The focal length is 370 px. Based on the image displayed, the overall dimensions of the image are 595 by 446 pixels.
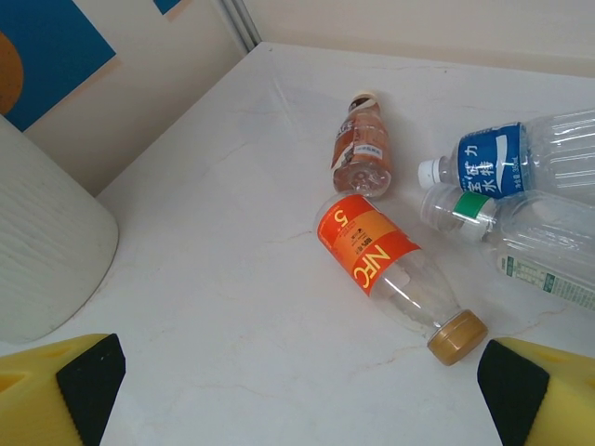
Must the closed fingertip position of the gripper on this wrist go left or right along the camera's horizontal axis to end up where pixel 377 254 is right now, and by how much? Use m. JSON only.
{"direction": "right", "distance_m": 0.061}

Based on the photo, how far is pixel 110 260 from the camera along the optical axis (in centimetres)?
49.9

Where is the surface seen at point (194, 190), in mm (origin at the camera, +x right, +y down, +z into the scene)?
(-143, -47, 518)

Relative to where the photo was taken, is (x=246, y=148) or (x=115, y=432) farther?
(x=246, y=148)

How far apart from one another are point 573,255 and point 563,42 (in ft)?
0.84

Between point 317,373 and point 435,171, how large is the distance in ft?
0.68

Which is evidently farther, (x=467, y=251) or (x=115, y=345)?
(x=467, y=251)

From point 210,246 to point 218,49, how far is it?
474 mm

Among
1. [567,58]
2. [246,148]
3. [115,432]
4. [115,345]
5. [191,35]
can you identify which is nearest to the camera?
[115,345]

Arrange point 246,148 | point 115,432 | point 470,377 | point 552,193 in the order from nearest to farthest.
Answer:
point 470,377, point 552,193, point 115,432, point 246,148

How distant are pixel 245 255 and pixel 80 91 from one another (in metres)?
0.43

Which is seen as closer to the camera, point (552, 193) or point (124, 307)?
point (552, 193)

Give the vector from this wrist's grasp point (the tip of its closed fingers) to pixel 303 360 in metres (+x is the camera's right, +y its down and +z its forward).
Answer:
(0.006, 0.085, 0.222)

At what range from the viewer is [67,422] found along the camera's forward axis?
2.94 inches

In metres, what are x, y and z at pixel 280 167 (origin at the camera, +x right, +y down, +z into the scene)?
(-0.020, -0.072, 0.475)

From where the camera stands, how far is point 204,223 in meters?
0.47

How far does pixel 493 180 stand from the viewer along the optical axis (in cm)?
29.5

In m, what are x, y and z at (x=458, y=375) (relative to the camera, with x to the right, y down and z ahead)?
(0.119, 0.111, 0.264)

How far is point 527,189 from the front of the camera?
28.8 cm

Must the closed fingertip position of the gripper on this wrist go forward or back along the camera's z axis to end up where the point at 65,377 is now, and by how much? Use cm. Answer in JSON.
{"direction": "back", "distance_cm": 2.0}

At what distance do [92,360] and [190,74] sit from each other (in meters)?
0.72

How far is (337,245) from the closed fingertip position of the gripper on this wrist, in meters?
0.22

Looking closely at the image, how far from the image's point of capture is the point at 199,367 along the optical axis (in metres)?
0.35

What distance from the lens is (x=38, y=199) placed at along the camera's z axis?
41.5 centimetres

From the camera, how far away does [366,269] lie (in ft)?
0.93

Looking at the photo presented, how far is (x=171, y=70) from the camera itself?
0.68 m

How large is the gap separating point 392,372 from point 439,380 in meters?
0.03
